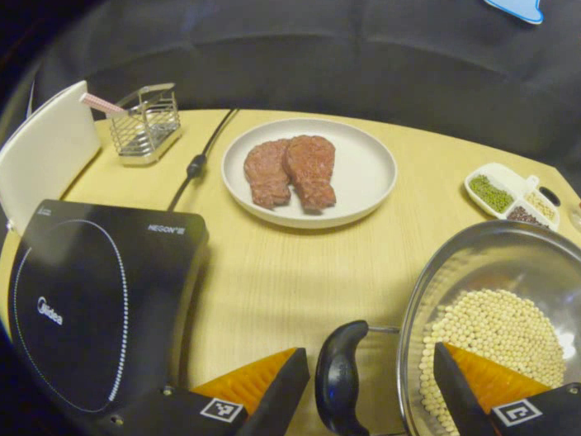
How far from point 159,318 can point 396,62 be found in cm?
53.7

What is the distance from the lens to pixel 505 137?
0.435m

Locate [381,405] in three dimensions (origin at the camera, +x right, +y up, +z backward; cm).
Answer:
(5.7, -16.8, -14.9)

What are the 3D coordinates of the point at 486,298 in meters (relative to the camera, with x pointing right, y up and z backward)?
(0.179, -0.088, -0.186)

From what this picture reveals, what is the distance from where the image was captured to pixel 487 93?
14.68 inches

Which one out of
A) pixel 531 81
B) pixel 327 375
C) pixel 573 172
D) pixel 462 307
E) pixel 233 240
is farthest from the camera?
pixel 573 172

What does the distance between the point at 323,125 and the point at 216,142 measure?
0.174 meters

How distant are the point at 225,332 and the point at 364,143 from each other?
1.056 feet

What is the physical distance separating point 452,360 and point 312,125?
1.251 feet

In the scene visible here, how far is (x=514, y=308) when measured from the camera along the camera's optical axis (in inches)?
6.80

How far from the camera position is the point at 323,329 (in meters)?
0.204

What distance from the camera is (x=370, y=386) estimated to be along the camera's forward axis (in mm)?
162

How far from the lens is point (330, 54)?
395 mm

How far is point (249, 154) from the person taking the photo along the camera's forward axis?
0.337 metres

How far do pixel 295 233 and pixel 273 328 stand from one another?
0.114 metres

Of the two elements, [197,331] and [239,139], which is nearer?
[197,331]

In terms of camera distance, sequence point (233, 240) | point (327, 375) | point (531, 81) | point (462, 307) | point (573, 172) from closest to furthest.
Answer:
1. point (327, 375)
2. point (462, 307)
3. point (233, 240)
4. point (531, 81)
5. point (573, 172)

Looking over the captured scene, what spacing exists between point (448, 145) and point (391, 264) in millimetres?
340

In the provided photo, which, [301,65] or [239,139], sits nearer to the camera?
[239,139]

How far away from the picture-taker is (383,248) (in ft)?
0.853

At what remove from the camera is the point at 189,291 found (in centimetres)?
19.4

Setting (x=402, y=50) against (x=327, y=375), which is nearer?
(x=327, y=375)

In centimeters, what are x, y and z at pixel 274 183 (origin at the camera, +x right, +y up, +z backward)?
(-2.0, 4.4, -30.5)
